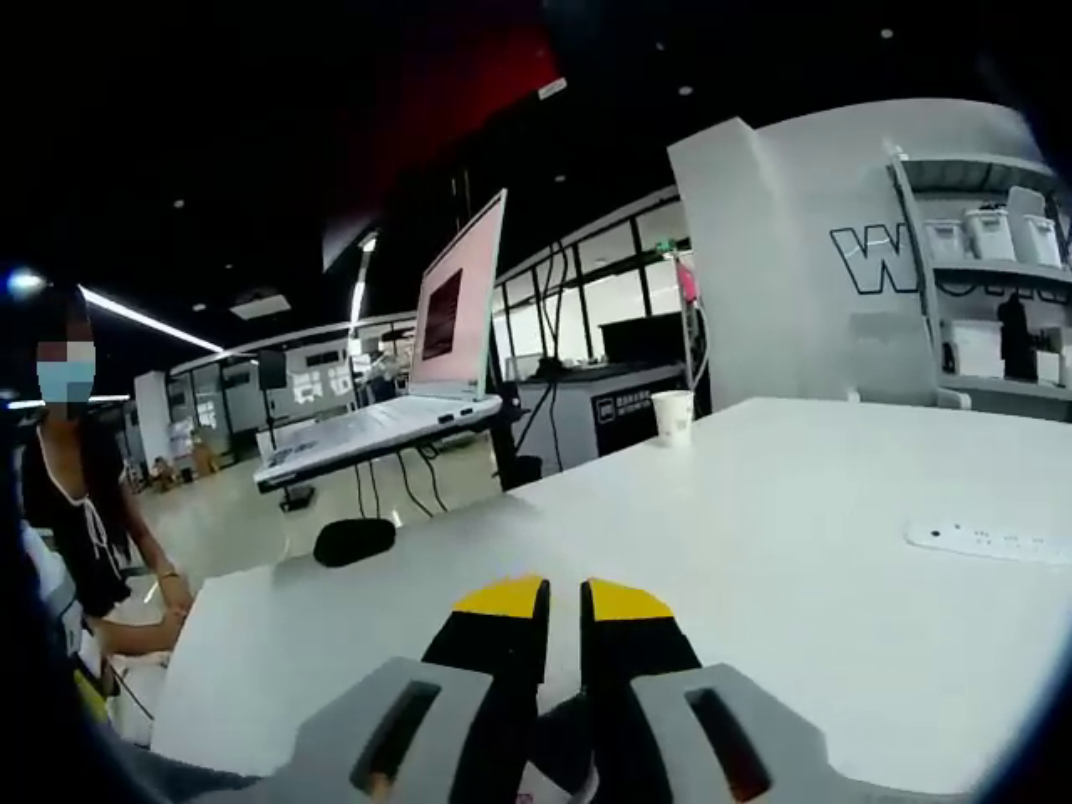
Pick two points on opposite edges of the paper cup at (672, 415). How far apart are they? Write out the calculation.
True size: about 8.1 cm
Edge pixels: (672, 391), (672, 441)
Size in pixels = 441 - 391 = 50 px
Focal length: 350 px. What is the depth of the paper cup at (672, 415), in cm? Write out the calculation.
Depth = focal length * true size / size in pixels = 350 * 8.1 / 50 = 56.7 cm
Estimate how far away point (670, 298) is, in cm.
338.4
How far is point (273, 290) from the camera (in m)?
3.58
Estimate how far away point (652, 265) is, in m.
3.45
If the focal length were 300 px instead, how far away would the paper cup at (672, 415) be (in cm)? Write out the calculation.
Depth = focal length * true size / size in pixels = 300 * 8.1 / 50 = 48.6 cm
